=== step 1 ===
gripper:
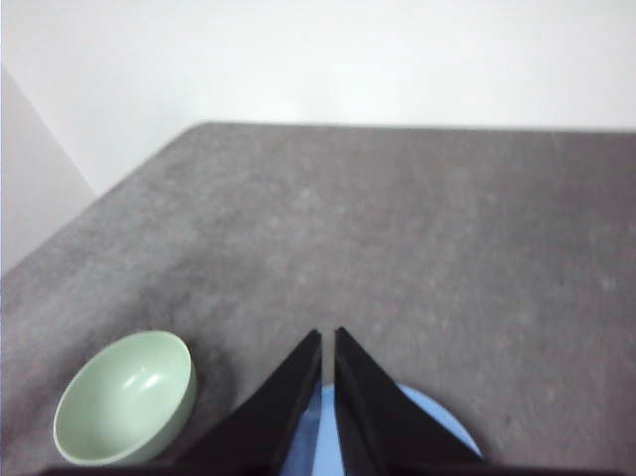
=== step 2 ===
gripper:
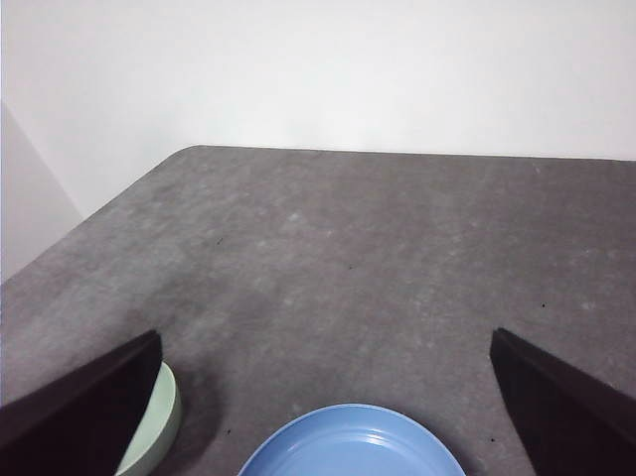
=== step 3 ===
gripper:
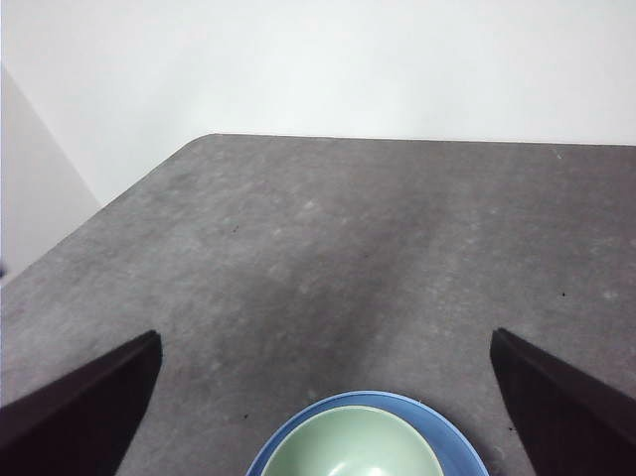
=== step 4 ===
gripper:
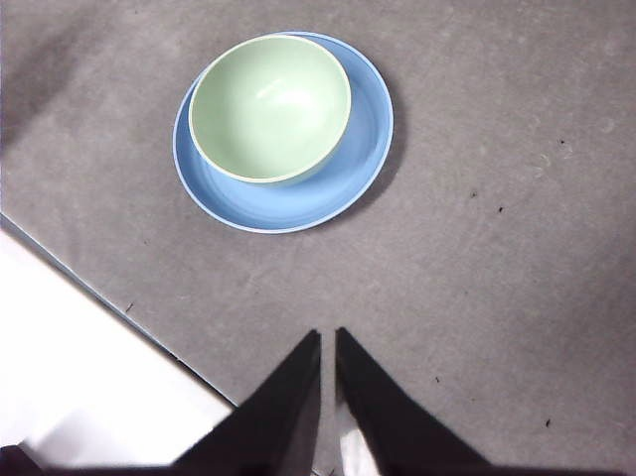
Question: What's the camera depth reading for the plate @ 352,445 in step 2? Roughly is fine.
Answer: approximately 41 cm

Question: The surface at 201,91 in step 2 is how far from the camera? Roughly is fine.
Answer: approximately 96 cm

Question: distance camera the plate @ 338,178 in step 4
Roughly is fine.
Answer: approximately 42 cm

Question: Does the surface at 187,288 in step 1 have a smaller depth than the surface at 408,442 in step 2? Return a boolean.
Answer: false

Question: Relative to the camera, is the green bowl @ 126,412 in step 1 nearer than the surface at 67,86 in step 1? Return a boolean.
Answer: true

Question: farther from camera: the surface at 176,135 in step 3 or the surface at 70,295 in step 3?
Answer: the surface at 176,135 in step 3

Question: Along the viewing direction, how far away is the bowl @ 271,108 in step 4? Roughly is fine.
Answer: approximately 44 cm

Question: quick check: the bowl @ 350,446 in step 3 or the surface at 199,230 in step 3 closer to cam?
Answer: the bowl @ 350,446 in step 3

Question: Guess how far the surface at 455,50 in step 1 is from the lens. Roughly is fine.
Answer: approximately 70 cm

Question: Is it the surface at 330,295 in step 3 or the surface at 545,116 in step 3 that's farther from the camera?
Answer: the surface at 545,116 in step 3

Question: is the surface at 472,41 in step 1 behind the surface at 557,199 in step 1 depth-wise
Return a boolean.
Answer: true

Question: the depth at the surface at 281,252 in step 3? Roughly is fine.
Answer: approximately 66 cm

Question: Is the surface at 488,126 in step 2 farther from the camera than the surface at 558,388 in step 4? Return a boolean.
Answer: true

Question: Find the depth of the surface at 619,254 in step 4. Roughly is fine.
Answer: approximately 36 cm

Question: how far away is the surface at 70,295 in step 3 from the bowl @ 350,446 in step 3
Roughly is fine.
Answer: approximately 55 cm

